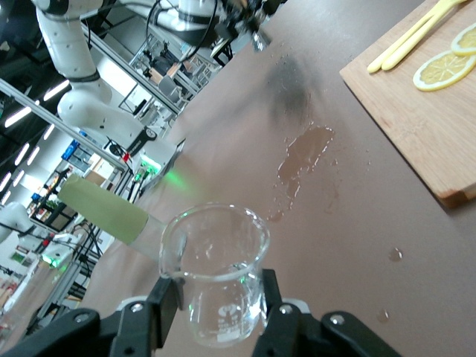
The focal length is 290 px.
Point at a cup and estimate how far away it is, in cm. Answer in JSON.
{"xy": [213, 247], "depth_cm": 18.1}
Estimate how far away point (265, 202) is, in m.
0.44
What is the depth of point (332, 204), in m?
0.34
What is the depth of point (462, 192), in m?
0.22
